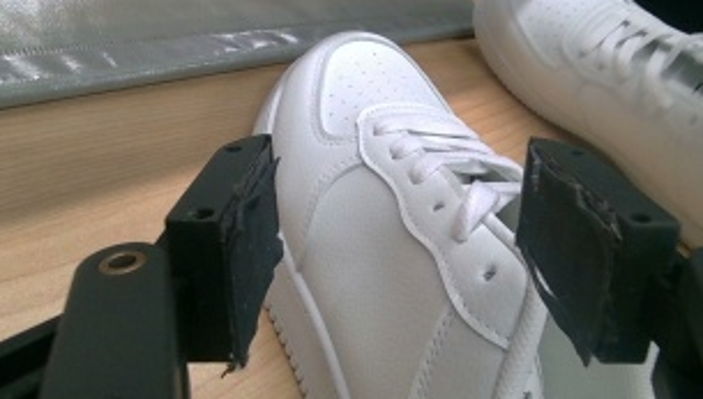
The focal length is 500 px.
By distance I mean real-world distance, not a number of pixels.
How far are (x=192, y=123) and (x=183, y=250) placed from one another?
0.182 m

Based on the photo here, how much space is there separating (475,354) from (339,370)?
0.184 feet

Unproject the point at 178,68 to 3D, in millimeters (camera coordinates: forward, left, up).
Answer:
(256, 88, 67)

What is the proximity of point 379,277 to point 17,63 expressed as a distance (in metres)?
0.189

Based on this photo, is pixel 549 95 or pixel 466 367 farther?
pixel 549 95

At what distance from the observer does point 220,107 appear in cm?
26.0

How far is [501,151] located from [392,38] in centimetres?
11.3

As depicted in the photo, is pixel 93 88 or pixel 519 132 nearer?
pixel 93 88

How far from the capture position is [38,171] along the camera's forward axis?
201 mm

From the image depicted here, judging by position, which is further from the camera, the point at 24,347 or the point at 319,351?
the point at 319,351

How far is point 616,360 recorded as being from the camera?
82 mm

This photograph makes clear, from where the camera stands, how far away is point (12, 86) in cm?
21.4

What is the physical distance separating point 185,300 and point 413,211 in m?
0.090

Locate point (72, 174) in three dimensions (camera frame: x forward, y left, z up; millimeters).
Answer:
(206, 113, 10)

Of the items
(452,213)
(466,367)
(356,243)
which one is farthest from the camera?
(356,243)

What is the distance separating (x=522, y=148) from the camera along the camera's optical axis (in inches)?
13.90

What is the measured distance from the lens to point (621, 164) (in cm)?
34.6

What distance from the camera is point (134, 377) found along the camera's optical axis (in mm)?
56

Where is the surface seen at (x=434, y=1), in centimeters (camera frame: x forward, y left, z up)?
(42.6, -7.2, 17.2)

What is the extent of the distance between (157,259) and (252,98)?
0.689 ft

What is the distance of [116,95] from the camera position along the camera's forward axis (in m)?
0.237

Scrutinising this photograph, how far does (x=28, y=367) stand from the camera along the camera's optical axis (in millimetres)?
71

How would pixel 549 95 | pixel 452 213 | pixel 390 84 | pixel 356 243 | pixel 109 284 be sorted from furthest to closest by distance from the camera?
pixel 549 95
pixel 390 84
pixel 356 243
pixel 452 213
pixel 109 284
